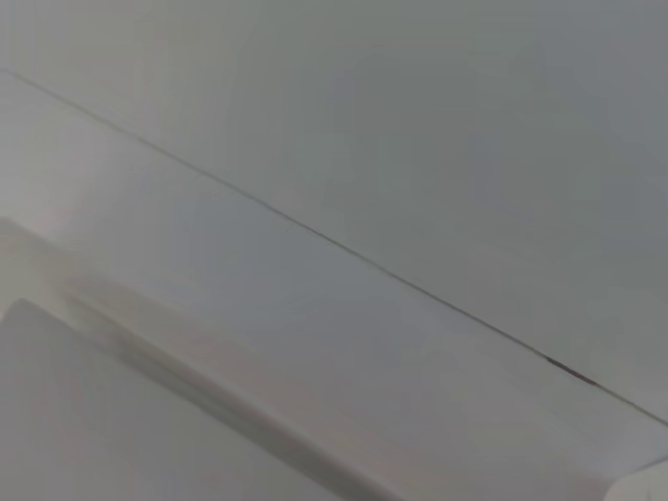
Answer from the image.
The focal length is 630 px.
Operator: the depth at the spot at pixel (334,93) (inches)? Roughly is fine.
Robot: 16 in.
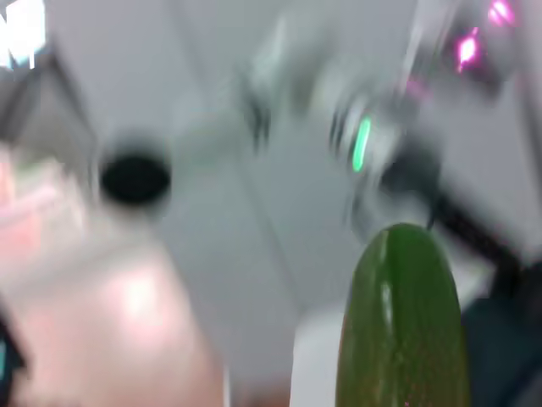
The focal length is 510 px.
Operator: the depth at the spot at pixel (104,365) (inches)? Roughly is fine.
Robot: 36 in.
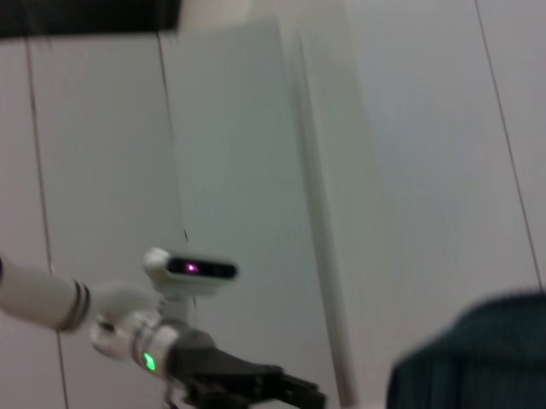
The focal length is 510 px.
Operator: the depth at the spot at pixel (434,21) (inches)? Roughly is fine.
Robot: 33 in.
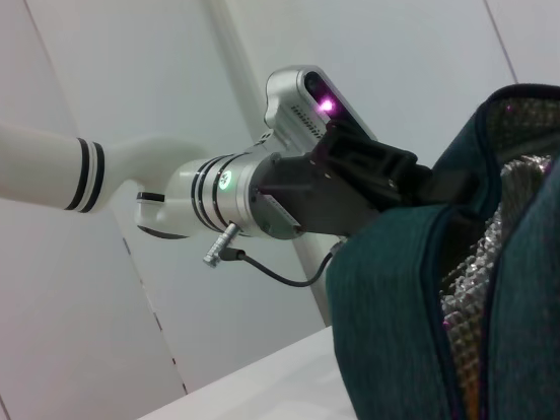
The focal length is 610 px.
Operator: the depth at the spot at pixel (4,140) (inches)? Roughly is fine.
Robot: 17 in.
